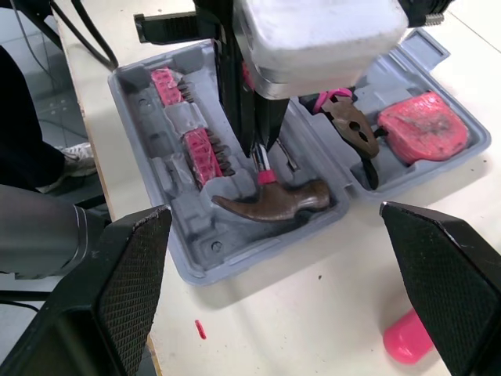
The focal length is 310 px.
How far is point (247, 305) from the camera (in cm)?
19.1
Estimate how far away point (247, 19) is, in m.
0.08
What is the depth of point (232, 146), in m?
0.24
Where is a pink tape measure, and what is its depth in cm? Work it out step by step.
Pixel: (423, 126)
Edge pixels: (391, 147), (455, 112)
Apparent size = sqrt((455 - 391)**2 + (147 - 112)**2) = 73 px
Physical size ~ 5.8 cm
Depth = focal length * physical size / apparent size = 310 * 5.8 / 73 = 24.6 cm
